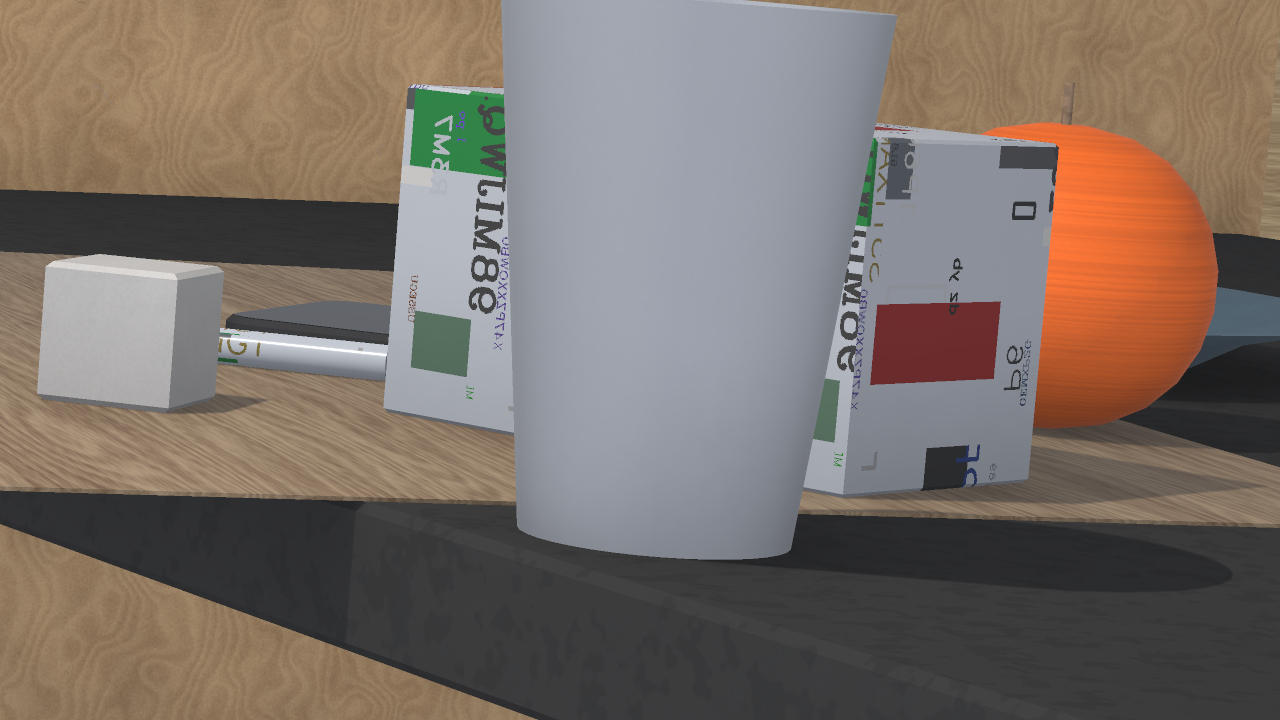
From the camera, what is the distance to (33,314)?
1.05 meters

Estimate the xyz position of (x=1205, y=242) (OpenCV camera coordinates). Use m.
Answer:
(0.134, -0.028, 0.965)

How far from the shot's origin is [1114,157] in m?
0.96

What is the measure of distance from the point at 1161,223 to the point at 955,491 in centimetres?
13.3

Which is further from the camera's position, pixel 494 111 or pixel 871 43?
pixel 494 111

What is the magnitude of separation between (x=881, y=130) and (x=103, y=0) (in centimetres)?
70.5

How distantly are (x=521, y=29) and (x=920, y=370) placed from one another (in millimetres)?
148

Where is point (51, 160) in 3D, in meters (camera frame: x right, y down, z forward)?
(-0.218, -0.074, 1.506)

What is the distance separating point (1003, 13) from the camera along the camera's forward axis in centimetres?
176.1

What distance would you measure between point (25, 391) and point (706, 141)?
0.23m

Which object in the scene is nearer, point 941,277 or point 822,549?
point 822,549

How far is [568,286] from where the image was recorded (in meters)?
0.72

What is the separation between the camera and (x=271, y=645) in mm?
1588

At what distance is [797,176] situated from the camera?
0.72 meters

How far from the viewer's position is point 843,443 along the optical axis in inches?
32.34

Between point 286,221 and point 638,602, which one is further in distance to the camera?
point 286,221

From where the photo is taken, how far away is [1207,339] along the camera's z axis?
108.5 cm

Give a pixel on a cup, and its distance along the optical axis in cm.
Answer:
(678, 260), 71.7 cm
